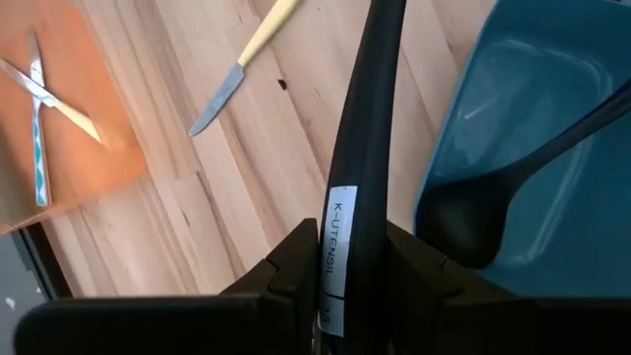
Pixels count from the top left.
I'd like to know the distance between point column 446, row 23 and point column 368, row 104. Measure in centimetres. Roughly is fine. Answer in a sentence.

As the crow flies, point column 446, row 23 to point column 368, row 104 is 32 cm.

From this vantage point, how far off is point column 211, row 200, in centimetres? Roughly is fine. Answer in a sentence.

The depth of point column 211, row 200 is 40 cm.

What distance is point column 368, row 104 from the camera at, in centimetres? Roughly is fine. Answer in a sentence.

Point column 368, row 104 is at a depth of 9 cm.

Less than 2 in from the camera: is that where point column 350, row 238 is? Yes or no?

no

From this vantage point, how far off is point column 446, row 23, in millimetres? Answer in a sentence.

The distance from the camera to point column 446, row 23 is 350 mm.

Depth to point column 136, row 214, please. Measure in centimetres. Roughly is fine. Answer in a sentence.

The range from the camera to point column 136, row 214 is 42 cm.

